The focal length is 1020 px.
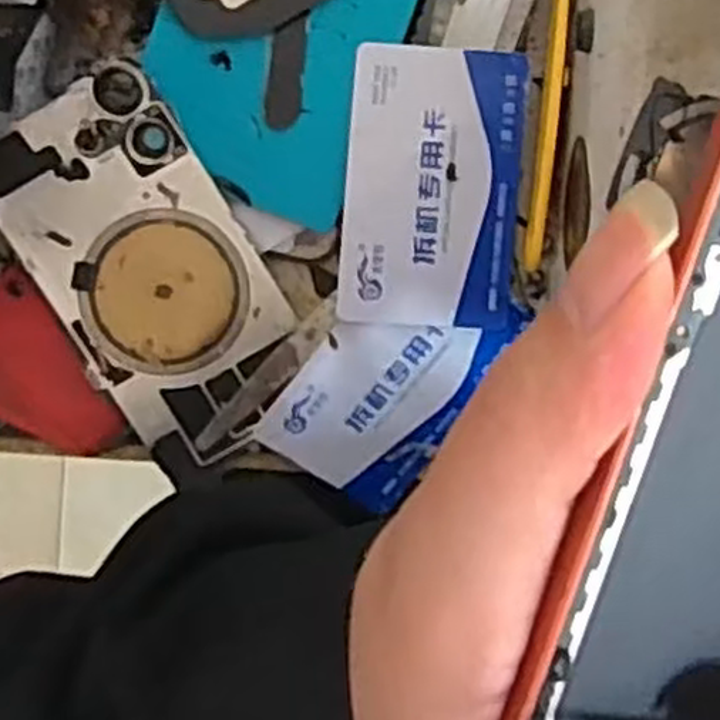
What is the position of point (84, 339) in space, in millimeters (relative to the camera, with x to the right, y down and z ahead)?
(-86, -8, 332)

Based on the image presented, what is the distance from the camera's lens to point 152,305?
33.1 cm

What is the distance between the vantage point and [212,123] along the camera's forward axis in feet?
1.025

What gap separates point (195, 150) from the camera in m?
0.314

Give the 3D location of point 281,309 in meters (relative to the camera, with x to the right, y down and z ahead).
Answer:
(-0.025, -0.017, 0.330)

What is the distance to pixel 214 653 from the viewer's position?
0.205 m

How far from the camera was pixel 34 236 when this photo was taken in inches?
12.68

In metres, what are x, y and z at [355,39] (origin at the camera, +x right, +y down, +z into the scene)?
(-0.002, -0.099, 0.304)

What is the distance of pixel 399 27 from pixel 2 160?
12.8cm

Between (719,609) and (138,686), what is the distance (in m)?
0.104

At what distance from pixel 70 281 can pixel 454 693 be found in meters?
0.213

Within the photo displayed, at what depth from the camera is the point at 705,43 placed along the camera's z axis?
0.787ft

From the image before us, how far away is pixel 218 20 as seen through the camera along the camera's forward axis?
0.304 metres

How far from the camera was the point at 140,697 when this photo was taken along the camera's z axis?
19.9 cm

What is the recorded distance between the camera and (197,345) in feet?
1.096

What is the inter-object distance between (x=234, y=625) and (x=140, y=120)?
16.7 cm
